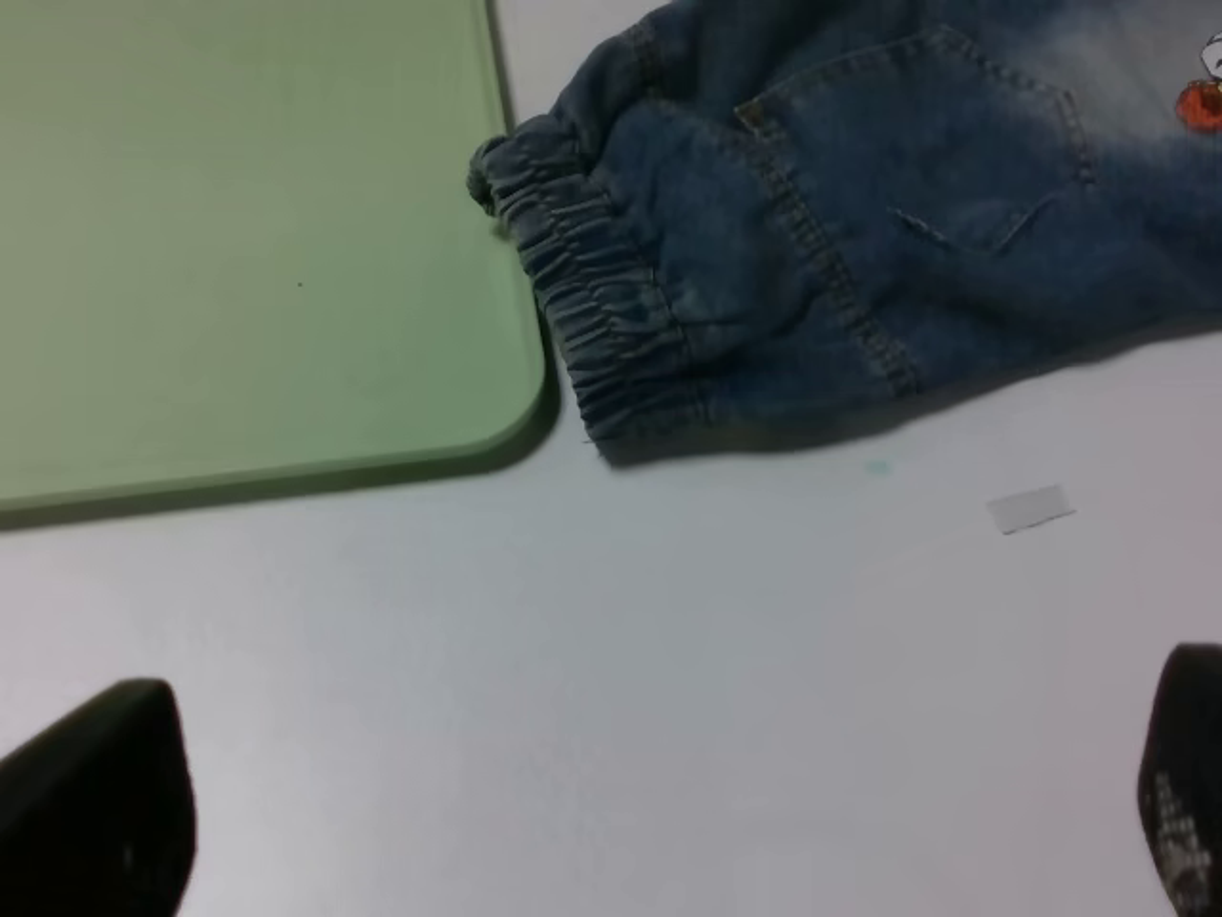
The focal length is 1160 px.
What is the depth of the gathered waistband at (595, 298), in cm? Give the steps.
True size ~ 12.4 cm
Endpoints: (513, 134), (662, 432)
Size in the image = sqrt((662 - 513)**2 + (432 - 134)**2) = 333 px
Distance from the camera = focal length * true size / size in the image = 1160 * 12.4 / 333 = 43.2 cm
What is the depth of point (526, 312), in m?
0.429
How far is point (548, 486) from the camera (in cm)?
40.1
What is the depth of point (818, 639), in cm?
37.7
